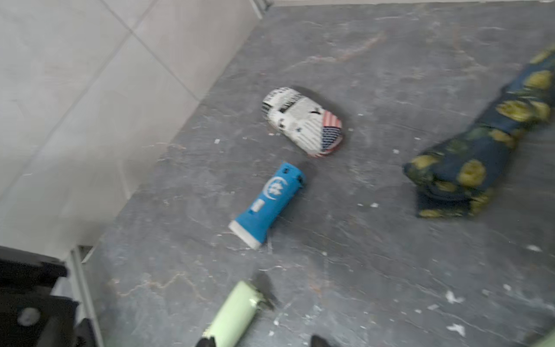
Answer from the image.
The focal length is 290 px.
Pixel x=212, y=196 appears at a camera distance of 493 millimetres.
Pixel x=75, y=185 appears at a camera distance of 621 millimetres.
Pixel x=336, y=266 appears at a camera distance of 326 millimetres.
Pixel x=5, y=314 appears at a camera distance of 122 millimetres.
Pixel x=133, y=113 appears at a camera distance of 650 millimetres.
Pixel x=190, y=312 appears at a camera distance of 403 millimetres.
